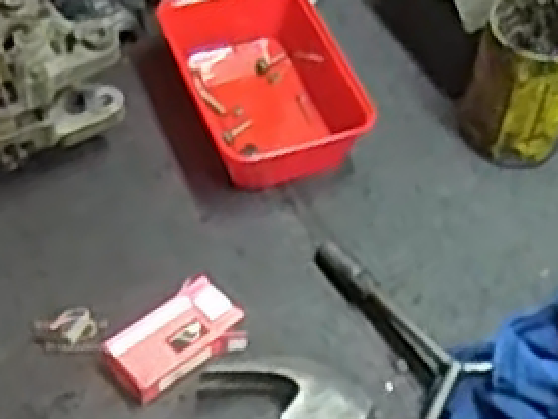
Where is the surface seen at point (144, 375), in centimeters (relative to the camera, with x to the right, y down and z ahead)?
(-8.2, 10.1, 72.9)

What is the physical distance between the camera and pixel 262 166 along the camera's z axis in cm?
82.8

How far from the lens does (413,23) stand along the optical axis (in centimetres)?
91.5

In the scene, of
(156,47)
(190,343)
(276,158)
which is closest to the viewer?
(190,343)

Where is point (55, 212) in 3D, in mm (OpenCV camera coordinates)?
(-159, 2, 838)

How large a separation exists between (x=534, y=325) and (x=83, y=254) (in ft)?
1.006

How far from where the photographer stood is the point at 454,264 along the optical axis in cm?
82.6

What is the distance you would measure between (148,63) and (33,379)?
27.9 cm

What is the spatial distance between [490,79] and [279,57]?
0.592ft

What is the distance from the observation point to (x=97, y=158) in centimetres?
87.1

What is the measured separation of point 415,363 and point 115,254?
0.214 metres

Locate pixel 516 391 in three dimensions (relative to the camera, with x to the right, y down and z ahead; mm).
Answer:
(133, 101, 669)

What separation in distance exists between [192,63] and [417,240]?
9.09 inches

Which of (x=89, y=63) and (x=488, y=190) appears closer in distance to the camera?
(x=89, y=63)

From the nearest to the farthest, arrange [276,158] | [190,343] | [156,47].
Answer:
[190,343]
[276,158]
[156,47]

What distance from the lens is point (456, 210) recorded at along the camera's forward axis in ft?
2.825

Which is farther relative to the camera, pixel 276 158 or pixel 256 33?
pixel 256 33

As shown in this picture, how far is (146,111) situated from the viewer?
0.892 m

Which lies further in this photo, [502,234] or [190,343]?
[502,234]

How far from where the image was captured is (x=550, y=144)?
87.3 centimetres

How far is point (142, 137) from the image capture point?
884mm

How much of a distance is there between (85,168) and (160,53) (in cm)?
11.5

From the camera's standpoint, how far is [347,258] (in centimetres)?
80.6
